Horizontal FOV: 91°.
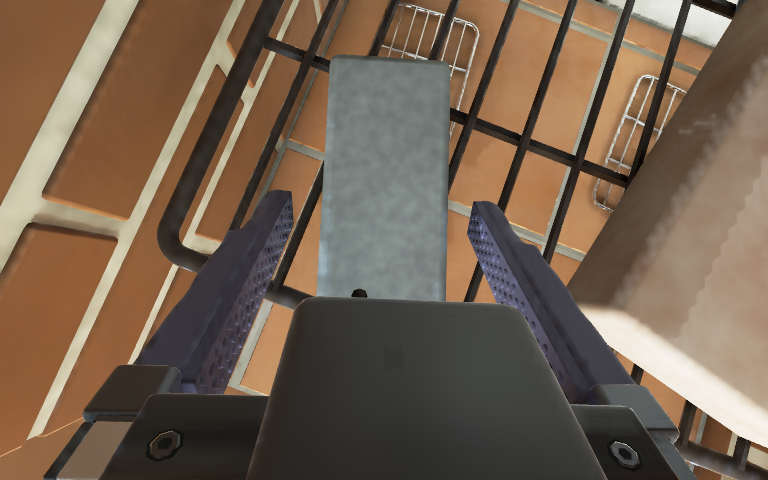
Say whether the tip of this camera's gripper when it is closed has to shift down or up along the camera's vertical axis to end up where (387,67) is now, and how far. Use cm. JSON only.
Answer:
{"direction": "up", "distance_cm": 5.7}

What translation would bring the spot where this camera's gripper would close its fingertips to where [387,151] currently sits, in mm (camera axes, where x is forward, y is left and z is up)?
(-21, -2, 23)

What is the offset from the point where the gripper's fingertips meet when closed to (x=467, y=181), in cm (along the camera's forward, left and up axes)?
(22.9, -8.9, 4.9)

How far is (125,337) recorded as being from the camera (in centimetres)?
24.6

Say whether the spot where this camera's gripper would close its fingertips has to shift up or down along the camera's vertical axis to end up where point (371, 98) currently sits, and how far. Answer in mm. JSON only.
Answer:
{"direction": "up", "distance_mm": 44}

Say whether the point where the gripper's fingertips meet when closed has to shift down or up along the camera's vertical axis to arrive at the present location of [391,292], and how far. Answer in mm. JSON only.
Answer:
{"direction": "down", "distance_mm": 32}

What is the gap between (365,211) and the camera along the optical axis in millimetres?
145

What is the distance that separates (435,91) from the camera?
0.15m

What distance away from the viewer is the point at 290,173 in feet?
1.27

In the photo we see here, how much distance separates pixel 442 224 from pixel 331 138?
5.5 cm

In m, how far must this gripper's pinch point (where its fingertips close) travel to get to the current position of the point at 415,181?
0.03

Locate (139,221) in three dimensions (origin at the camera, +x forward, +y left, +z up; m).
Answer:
(0.217, 0.141, 0.011)

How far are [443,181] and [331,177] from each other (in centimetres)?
4.4

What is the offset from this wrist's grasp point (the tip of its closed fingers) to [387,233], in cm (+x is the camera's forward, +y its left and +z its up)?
(-2.4, -0.2, -1.0)

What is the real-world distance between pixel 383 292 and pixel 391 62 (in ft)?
0.30

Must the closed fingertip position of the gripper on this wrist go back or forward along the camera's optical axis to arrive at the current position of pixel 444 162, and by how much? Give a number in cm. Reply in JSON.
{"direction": "back", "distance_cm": 1.9}

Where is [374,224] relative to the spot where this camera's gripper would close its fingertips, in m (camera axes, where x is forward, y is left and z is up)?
(-0.024, 0.003, -0.006)

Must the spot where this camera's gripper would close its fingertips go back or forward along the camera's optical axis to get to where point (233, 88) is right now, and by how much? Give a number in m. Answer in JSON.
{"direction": "forward", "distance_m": 0.021}

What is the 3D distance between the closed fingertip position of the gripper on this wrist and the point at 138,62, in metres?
0.13

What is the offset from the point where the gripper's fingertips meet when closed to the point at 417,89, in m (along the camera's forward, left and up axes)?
(-0.017, -0.014, 0.048)
